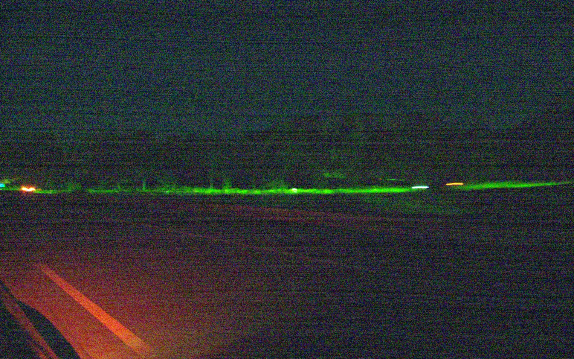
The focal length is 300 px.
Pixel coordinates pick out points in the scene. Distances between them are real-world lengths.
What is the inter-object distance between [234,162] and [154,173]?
17618 millimetres

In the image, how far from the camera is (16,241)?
778 centimetres

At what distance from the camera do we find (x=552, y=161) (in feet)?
205

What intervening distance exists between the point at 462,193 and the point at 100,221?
101 feet

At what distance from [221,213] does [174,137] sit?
7310 centimetres

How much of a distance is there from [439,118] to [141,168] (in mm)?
74717

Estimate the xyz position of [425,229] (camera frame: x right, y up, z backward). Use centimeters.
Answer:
(258, -90, -539)

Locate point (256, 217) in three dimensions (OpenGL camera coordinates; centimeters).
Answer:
(-73, -106, -832)

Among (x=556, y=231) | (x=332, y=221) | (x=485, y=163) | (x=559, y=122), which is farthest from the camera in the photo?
(x=559, y=122)

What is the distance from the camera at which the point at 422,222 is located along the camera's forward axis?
5.40 meters

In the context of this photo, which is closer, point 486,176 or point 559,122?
point 486,176

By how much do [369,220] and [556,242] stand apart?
2.82 metres

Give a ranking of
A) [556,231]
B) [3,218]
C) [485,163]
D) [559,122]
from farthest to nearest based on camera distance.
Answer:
[559,122]
[485,163]
[3,218]
[556,231]

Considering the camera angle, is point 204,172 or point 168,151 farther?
point 168,151

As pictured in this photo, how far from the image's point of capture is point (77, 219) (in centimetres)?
1269

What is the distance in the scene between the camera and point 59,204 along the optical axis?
2079 centimetres

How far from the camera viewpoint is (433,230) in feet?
17.3

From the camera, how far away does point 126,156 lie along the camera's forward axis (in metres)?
63.8

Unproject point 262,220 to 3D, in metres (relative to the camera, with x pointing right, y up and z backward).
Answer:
(-0.60, -1.27, -9.20)

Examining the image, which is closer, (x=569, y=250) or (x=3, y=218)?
(x=569, y=250)

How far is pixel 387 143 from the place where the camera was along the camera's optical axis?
5531cm

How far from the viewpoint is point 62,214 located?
595 inches

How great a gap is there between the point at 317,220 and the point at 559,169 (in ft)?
249
